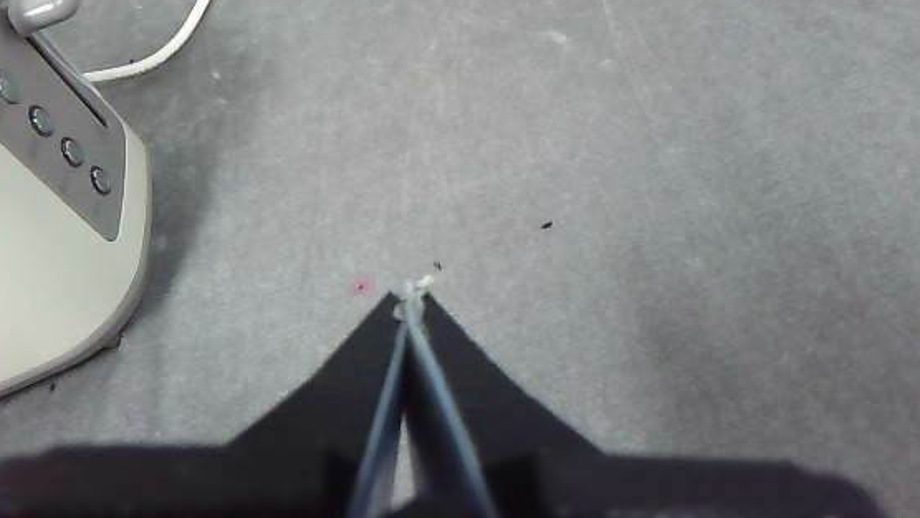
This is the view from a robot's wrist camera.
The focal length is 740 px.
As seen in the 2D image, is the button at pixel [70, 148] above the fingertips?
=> yes
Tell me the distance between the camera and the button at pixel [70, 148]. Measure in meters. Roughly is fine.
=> 0.33 metres
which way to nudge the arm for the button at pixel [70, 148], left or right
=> left
